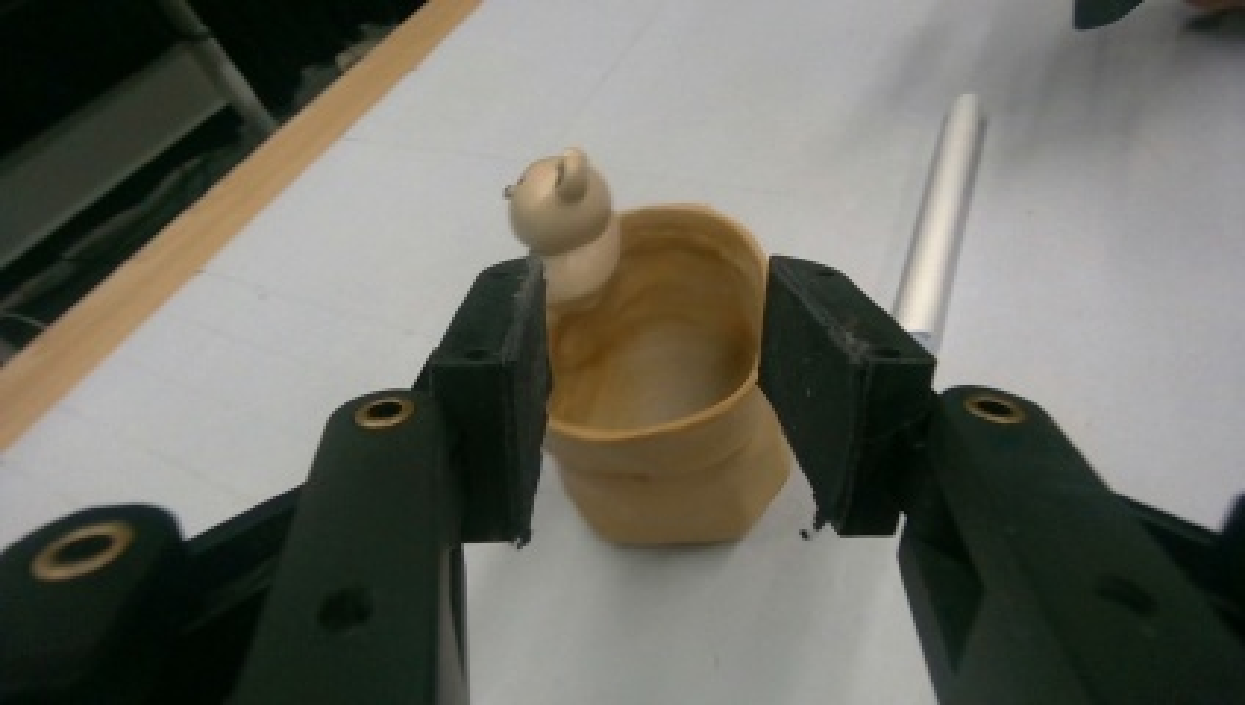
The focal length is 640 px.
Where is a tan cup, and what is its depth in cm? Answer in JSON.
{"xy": [662, 442], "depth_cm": 14.1}
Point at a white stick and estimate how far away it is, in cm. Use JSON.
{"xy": [923, 298], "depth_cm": 23.0}
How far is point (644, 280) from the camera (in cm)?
19.0
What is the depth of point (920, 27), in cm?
35.0
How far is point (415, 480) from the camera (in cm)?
6.7
